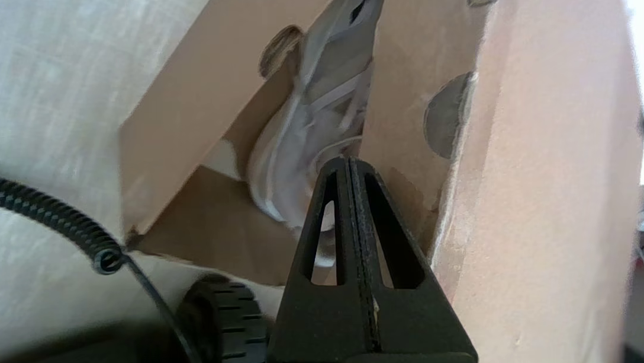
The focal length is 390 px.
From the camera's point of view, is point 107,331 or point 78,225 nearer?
point 78,225

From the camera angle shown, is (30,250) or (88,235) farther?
(30,250)

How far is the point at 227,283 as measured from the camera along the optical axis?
417mm

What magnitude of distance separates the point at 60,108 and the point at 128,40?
0.235 feet

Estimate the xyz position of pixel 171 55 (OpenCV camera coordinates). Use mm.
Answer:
(-111, -92, 281)

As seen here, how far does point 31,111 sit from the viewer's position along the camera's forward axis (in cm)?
26.8

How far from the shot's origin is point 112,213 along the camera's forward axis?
0.344 meters

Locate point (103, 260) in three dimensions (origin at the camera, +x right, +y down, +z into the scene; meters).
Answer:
(-0.133, 0.048, 0.230)

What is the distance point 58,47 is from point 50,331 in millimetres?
339

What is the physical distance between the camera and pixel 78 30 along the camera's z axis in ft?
0.814

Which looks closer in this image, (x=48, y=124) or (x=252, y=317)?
(x=48, y=124)

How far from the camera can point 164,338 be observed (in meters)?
0.461

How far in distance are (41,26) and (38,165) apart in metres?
0.110

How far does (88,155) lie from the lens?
0.998 feet

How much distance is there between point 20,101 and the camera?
0.261m

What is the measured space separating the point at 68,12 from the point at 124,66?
4.5 centimetres

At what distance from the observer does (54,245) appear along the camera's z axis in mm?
351

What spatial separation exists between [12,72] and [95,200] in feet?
0.395

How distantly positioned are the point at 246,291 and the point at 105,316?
175 mm

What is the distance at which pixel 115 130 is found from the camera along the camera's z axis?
0.986 ft

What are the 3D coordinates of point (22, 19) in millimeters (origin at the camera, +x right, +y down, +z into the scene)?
(-184, -100, 233)
